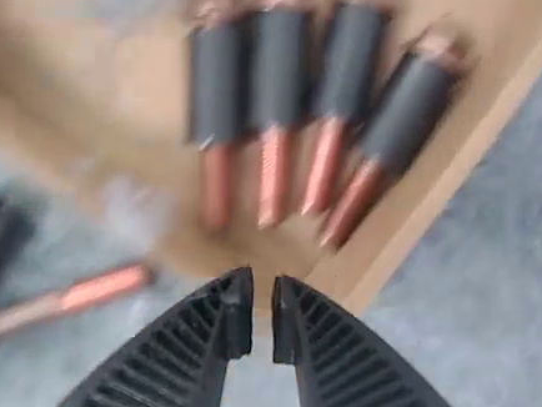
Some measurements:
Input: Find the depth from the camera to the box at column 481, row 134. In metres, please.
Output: 0.147 m
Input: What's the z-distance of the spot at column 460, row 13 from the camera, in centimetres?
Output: 18.0 cm
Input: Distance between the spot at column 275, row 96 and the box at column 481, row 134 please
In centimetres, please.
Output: 6.1 cm
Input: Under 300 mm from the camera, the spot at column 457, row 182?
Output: Yes
